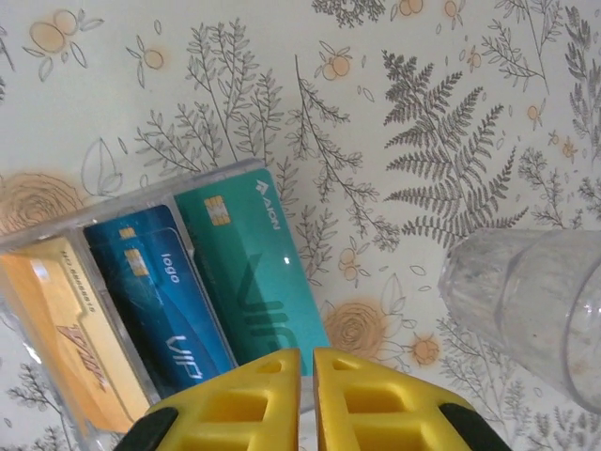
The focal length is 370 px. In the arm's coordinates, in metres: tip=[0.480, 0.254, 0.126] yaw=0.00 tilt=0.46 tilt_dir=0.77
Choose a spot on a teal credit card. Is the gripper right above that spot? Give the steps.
Teal credit card: at (249, 265)
Where the gripper would land: (260, 302)
Error right in the picture ~ -0.004 m
Error up in the picture ~ 0.015 m
Picture right, in the arm's axes = (cos(yaw), sin(yaw)) = (cos(0.00), sin(0.00)) = (1.000, 0.000)
Picture up, in the arm's axes = (-sin(yaw), cos(yaw)) = (0.000, 1.000)
Move = error right * picture right + error up * picture up = -0.004 * (1.000, 0.000) + 0.015 * (0.000, 1.000) = (-0.004, 0.015) m
New position = tip + move = (0.480, 0.254) + (-0.004, 0.015) = (0.476, 0.269) m
Length of the move = sqrt((-0.004)**2 + 0.015**2) = 0.016 m
Lined up (within 0.02 m)? 0.016 < 0.02, so yes
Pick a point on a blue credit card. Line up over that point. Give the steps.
Blue credit card: at (155, 288)
Where the gripper would land: (260, 302)
Error right in the picture ~ -0.038 m
Error up in the picture ~ 0.006 m
Picture right, in the arm's axes = (cos(yaw), sin(yaw)) = (cos(0.00), sin(0.00)) = (1.000, 0.000)
Picture up, in the arm's axes = (-sin(yaw), cos(yaw)) = (0.000, 1.000)
Move = error right * picture right + error up * picture up = -0.038 * (1.000, 0.000) + 0.006 * (0.000, 1.000) = (-0.038, 0.006) m
New position = tip + move = (0.480, 0.254) + (-0.038, 0.006) = (0.442, 0.260) m
Length of the move = sqrt((-0.038)**2 + 0.006**2) = 0.038 m
Lined up before moving (within 0.02 m)? 0.038 >= 0.02, so no
